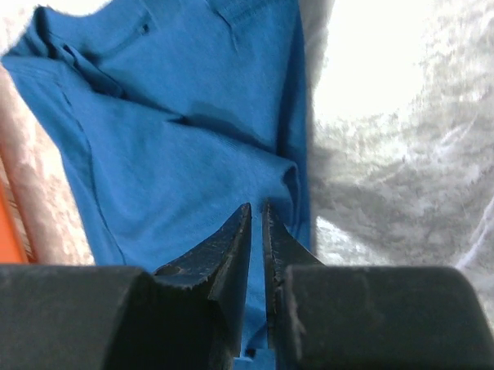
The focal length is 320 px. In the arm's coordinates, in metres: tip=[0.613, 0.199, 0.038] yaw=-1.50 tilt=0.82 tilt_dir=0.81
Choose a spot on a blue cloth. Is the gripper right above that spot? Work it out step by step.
Blue cloth: pixel (166, 94)
Where the gripper would land: (258, 210)
Error right in the picture ≈ -0.066 m
Error up in the picture ≈ 0.051 m
Picture right, in the arm's axes = (cos(yaw), sin(yaw)) = (cos(-1.50), sin(-1.50)) = (0.071, -0.997)
Picture up, in the arm's axes = (-sin(yaw), cos(yaw)) = (0.997, 0.071)
Move = error right × picture right + error up × picture up = -0.066 × (0.071, -0.997) + 0.051 × (0.997, 0.071) = (0.046, 0.069) m
Target = tip + move = (0.613, 0.199) + (0.046, 0.069) = (0.659, 0.268) m
Distance to move = √(0.046² + 0.069²) = 0.083 m
Lined up (within 0.02 m)? 0.083 ≥ 0.02, so no
